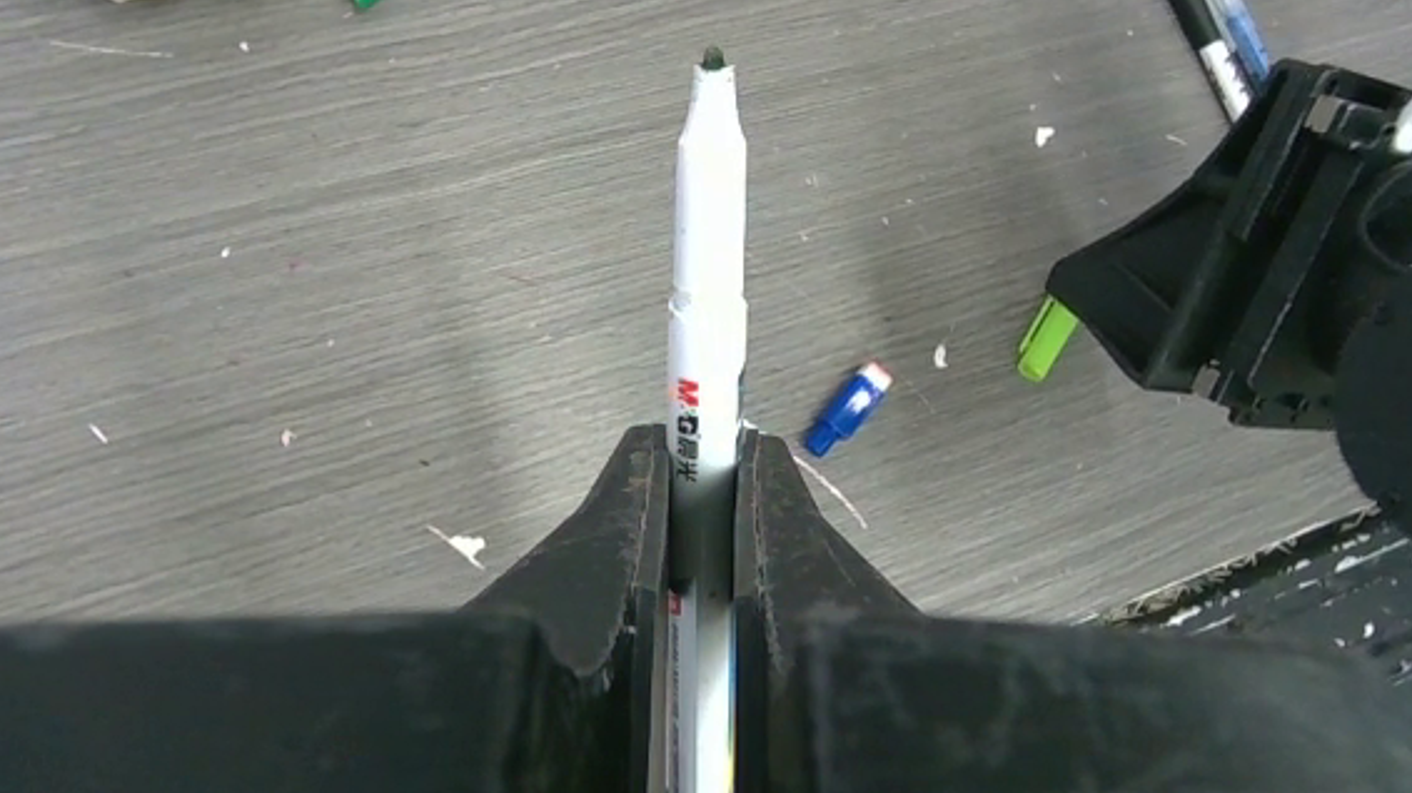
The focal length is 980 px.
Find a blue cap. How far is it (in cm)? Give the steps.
Location: (844, 410)
Opposite edges: (810, 453), (885, 369)
Size in pixels = √((885 − 810)² + (453 − 369)²) = 113 px
Physical size ≈ 4.1 cm
Depth = focal length × physical size / size in pixels = 980 × 4.1 / 113 = 35.6 cm
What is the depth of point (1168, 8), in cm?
42.8
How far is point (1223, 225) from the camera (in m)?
0.272
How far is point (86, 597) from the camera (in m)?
0.302
